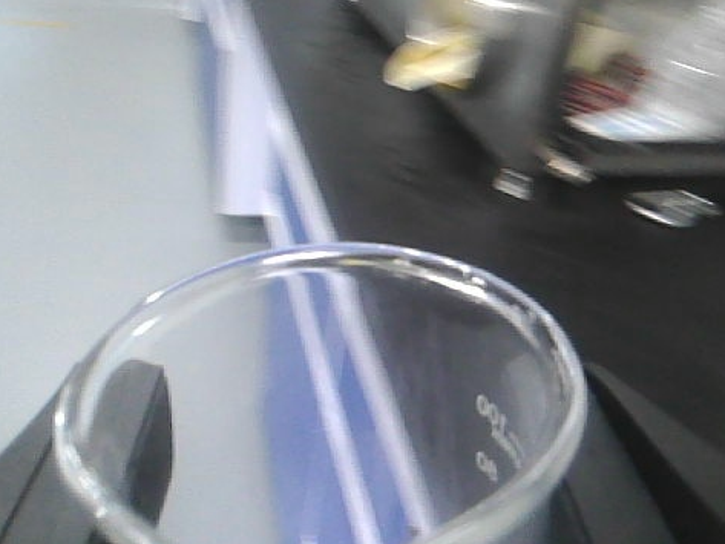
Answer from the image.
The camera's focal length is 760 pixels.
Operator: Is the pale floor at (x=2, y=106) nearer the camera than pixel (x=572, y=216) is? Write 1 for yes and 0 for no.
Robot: 0
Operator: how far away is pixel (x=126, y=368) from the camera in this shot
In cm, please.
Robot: 11 centimeters
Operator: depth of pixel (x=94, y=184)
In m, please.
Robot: 2.04 meters
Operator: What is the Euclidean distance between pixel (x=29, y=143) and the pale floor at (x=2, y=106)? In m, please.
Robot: 0.26 meters
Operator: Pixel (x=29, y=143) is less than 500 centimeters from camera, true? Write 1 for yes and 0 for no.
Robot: 1
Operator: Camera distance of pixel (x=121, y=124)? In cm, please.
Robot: 235 centimeters
